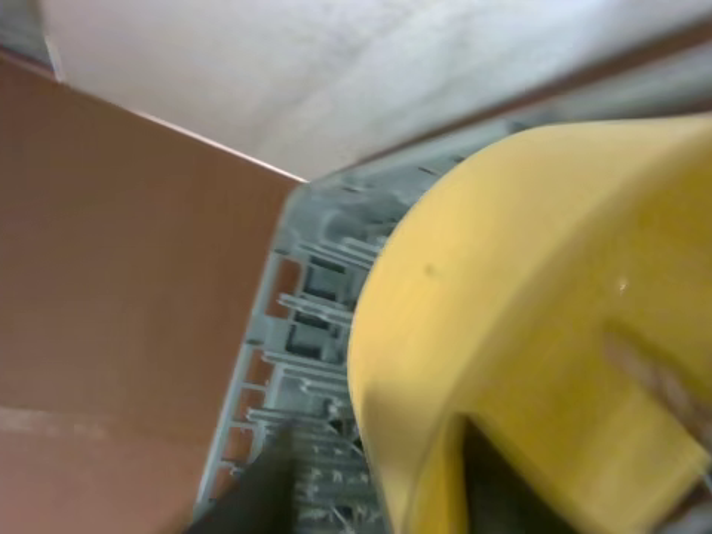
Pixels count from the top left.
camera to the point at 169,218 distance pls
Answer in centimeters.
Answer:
71.9 centimeters.
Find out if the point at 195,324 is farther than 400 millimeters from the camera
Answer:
Yes.
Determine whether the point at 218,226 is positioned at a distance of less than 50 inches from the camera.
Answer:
Yes.
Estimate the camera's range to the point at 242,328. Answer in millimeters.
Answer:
760 millimeters.
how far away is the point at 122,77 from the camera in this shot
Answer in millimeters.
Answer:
607 millimeters.
